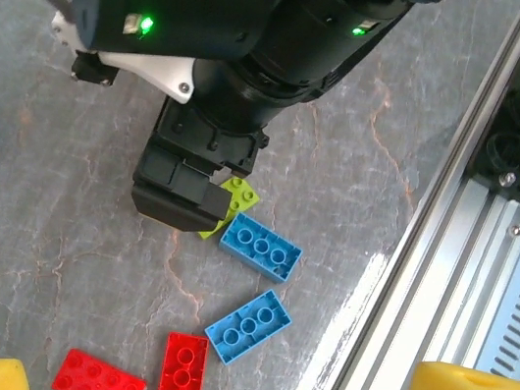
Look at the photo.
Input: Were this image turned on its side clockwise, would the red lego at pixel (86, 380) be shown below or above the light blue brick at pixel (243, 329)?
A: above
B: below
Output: A
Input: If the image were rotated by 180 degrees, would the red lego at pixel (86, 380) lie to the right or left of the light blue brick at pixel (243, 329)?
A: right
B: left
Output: A
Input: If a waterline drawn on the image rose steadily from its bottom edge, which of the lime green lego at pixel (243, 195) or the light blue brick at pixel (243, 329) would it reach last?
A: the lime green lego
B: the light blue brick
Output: A
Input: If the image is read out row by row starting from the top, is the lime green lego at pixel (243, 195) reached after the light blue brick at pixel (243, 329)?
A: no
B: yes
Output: A
